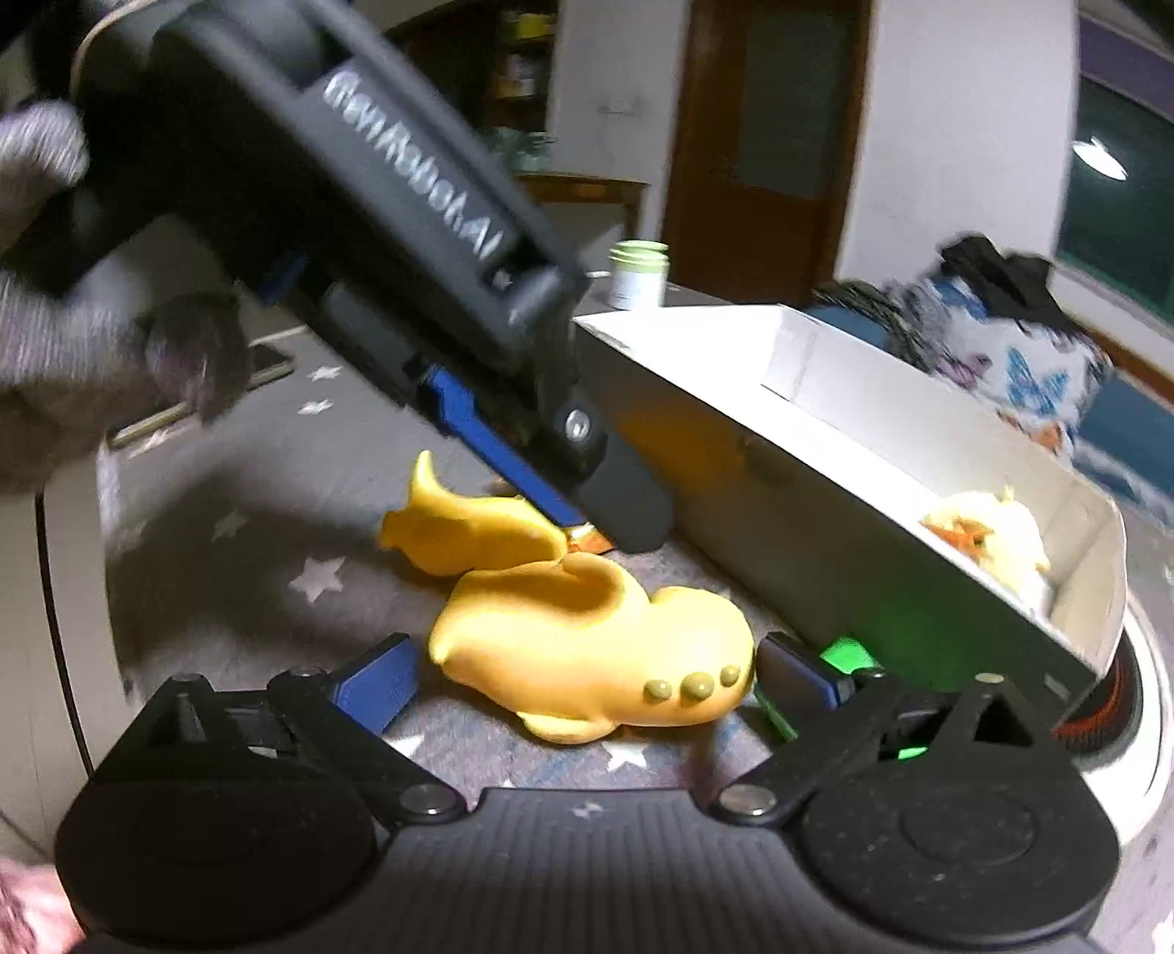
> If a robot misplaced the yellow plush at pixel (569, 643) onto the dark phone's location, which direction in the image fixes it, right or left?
Right
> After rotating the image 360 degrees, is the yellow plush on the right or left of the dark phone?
Right
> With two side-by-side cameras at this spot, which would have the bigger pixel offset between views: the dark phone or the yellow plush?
The yellow plush
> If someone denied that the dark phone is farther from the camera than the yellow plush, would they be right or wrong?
Wrong
